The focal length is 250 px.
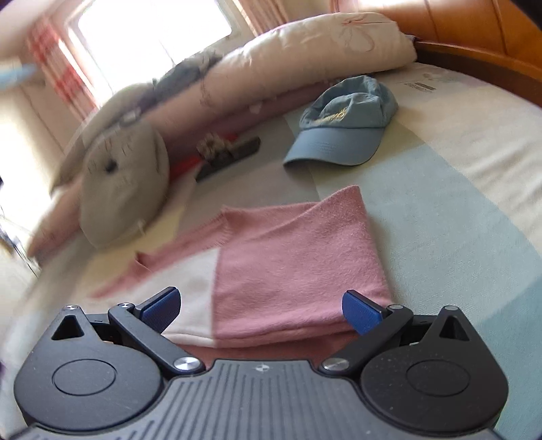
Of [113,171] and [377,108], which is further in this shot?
[113,171]

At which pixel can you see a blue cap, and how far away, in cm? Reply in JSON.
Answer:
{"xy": [345, 125], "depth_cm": 33.0}

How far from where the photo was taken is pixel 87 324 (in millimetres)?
64

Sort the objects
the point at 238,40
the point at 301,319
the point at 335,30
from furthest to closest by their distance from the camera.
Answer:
the point at 238,40, the point at 335,30, the point at 301,319

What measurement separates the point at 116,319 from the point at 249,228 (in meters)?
0.235

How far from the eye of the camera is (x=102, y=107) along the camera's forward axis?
666mm

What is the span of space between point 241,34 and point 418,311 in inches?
93.17

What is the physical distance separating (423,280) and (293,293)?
0.351 feet

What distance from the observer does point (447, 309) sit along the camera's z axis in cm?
7.5

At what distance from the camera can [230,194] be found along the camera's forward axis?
0.409 metres

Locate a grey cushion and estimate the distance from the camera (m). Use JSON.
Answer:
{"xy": [125, 182], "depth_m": 0.496}

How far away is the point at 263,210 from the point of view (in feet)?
1.023

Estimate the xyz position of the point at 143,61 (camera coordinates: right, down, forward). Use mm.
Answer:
(-1147, -1636, 1807)

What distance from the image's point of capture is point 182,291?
267 millimetres

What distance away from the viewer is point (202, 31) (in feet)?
5.567

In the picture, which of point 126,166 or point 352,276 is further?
point 126,166

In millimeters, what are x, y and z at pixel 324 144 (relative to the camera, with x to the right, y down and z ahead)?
(83, -120, 322)

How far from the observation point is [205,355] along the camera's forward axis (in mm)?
201

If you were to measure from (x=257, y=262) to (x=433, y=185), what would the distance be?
0.206 m
